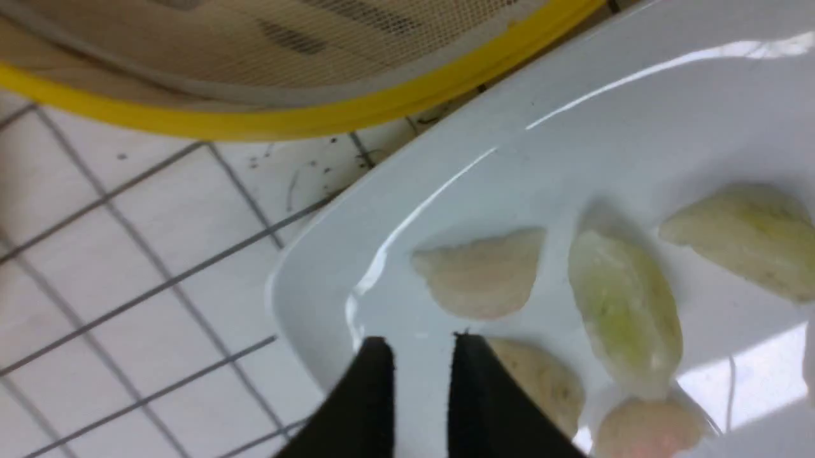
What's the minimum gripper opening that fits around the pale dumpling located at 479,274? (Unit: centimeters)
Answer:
3.9
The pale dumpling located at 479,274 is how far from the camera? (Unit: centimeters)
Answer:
20.2
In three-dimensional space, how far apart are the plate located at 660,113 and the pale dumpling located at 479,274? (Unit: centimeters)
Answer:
7.7
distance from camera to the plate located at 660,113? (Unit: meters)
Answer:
0.173
